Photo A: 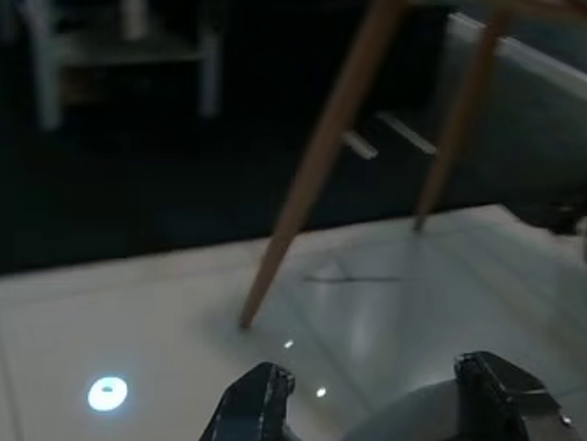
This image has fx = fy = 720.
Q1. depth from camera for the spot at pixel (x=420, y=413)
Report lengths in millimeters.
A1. The depth is 102 mm.

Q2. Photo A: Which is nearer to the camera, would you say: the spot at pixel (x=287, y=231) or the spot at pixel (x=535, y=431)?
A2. Looks like the spot at pixel (x=535, y=431).

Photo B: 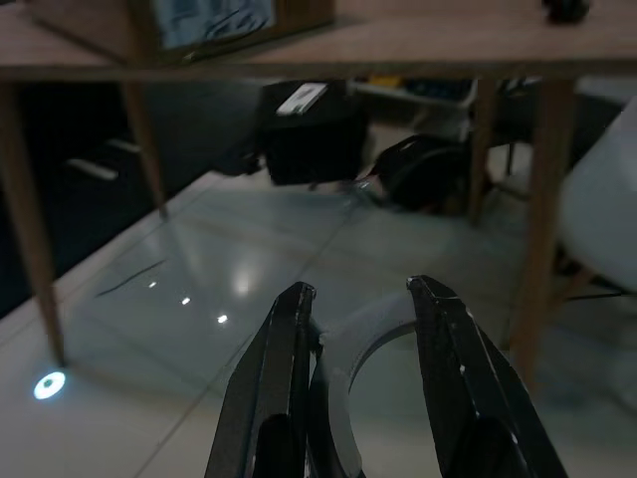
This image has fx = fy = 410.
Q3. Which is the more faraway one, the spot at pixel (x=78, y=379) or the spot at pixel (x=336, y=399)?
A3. The spot at pixel (x=78, y=379) is farther.

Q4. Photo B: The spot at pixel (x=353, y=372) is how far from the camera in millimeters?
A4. Roughly 90 mm.

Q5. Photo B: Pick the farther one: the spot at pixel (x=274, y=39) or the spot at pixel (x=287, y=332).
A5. It would be the spot at pixel (x=274, y=39).

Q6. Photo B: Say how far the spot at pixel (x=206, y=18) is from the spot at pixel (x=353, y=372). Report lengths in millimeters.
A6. It comes to 446 mm.

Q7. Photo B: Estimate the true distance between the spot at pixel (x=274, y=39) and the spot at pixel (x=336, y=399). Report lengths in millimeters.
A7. Approximately 501 mm.

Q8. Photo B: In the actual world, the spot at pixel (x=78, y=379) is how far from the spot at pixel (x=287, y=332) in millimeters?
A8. 1104 mm

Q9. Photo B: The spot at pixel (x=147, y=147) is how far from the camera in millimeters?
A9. 1239 mm or so.

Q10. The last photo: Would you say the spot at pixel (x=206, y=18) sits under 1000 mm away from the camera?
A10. Yes

